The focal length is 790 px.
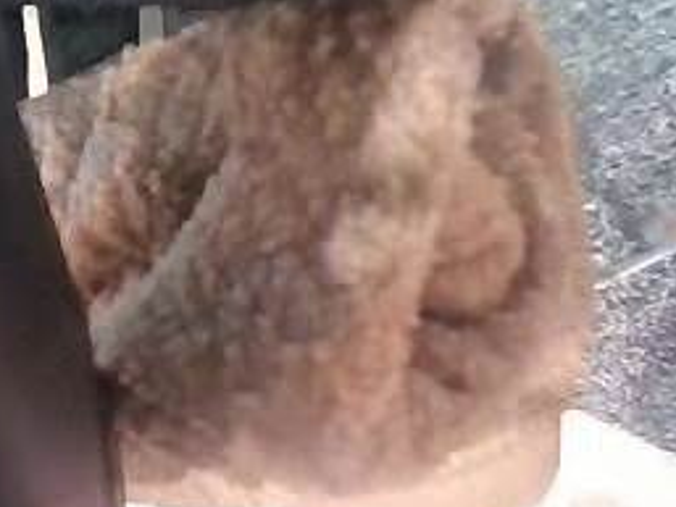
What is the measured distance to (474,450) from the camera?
86 millimetres

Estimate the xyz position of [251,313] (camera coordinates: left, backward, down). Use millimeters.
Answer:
(9, -78, 6)

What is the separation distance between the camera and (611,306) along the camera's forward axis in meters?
0.63

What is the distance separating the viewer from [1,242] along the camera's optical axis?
6.6 centimetres

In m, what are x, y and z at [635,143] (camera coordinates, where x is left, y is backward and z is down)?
(-0.187, -0.586, -0.074)

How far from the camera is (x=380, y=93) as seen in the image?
7.4 cm

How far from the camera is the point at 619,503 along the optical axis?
683 mm

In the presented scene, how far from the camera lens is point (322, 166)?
0.07 meters

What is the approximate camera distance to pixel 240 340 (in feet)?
0.26

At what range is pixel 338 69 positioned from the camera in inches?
2.88

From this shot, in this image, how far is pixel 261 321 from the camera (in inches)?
3.06

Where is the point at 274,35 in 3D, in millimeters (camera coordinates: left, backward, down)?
(6, -73, -20)
